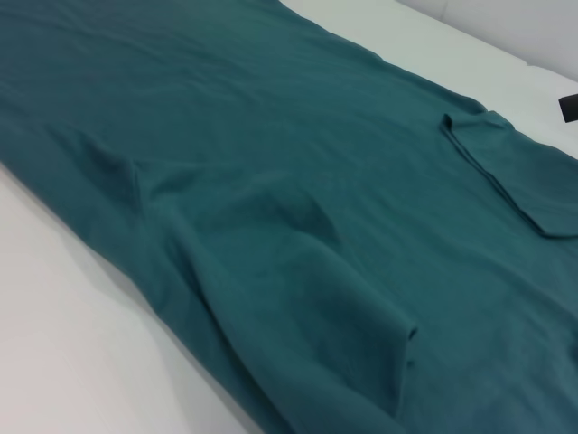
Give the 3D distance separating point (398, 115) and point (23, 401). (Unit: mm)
~433 millimeters
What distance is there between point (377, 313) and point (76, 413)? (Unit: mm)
~148 millimeters
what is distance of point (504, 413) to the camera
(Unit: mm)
~263 millimeters
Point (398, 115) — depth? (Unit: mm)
~547 millimeters
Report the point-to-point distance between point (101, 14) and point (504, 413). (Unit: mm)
~548 millimeters
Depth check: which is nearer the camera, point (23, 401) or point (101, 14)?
Point (23, 401)
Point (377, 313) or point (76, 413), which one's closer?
Point (76, 413)
